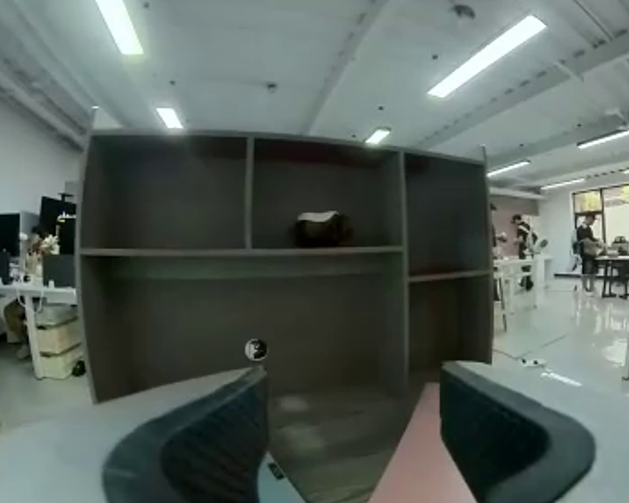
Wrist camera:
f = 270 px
1. Depth reading at the spot at pixel (246, 11)?
Relative to the camera, the spot at pixel (246, 11) sits at a depth of 6 ft.
2. Is the spot at pixel (215, 31) farther from the camera than the spot at pixel (289, 458), or is it the other way around?
Between the spot at pixel (215, 31) and the spot at pixel (289, 458), the greater distance from the camera belongs to the spot at pixel (215, 31).
3. Looking at this photo, what's the depth of the spot at pixel (285, 105)?
The distance from the camera to the spot at pixel (285, 105) is 11 ft.
4. In this picture, how far from the camera is the spot at pixel (563, 45)?
The range from the camera to the spot at pixel (563, 45) is 5 ft.
5. What's the extra depth of the spot at pixel (273, 29) beyond the spot at pixel (121, 242)?
From the viewpoint, the spot at pixel (273, 29) is farther than the spot at pixel (121, 242) by approximately 5 ft.
6. Can you estimate how far the spot at pixel (289, 458) is from the spot at pixel (563, 45)?
A straight line from the spot at pixel (563, 45) to the spot at pixel (289, 458) would be 11 ft long.
7. Estimate, in the real 3D scene, the distance from the spot at pixel (215, 31) to the spot at pixel (121, 242).
A straight line from the spot at pixel (215, 31) to the spot at pixel (121, 242) would be 8 ft long.
